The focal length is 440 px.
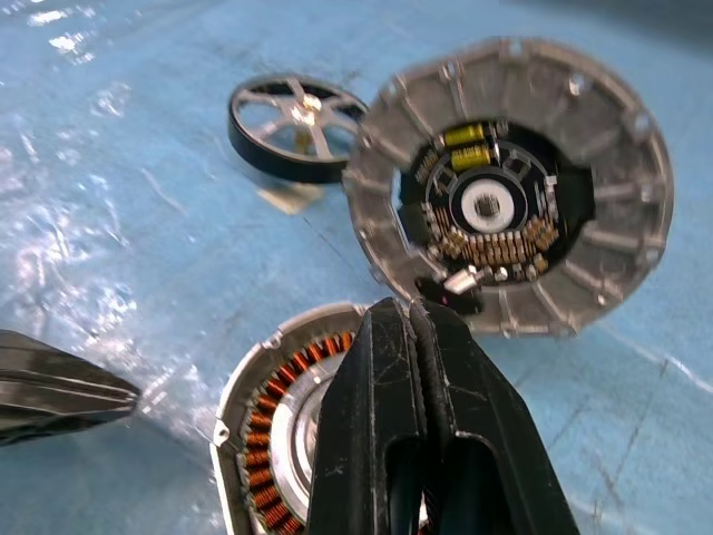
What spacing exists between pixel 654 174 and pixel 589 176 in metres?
0.014

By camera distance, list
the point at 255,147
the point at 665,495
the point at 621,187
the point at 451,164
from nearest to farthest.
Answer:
the point at 621,187, the point at 451,164, the point at 665,495, the point at 255,147

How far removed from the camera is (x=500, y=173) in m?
0.129

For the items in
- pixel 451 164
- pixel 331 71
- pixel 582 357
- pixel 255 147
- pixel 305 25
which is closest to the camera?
pixel 451 164

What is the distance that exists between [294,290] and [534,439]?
15.8 cm

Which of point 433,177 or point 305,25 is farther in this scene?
point 305,25

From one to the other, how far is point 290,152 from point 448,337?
16.7 cm

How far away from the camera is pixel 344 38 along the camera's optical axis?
350mm

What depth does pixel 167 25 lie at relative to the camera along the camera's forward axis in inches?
14.70

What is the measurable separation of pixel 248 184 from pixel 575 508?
21.5 cm

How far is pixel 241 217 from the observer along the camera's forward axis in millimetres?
238

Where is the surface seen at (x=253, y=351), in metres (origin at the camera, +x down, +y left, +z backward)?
(0.028, 0.035, -0.156)

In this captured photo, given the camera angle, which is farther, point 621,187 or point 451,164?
point 451,164

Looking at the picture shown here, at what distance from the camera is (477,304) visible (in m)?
0.148

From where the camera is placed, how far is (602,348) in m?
0.187

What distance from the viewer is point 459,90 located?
0.391 ft

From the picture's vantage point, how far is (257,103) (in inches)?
10.05

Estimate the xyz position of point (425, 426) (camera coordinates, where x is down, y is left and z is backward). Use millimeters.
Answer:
(22, -10, -63)

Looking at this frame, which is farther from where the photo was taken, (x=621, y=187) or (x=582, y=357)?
(x=582, y=357)

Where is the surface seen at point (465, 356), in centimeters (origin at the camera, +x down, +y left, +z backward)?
(1.4, -1.9, -7.5)

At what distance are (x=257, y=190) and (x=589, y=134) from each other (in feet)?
0.592

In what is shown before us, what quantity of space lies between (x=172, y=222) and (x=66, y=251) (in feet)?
0.182

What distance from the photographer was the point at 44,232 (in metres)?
0.237
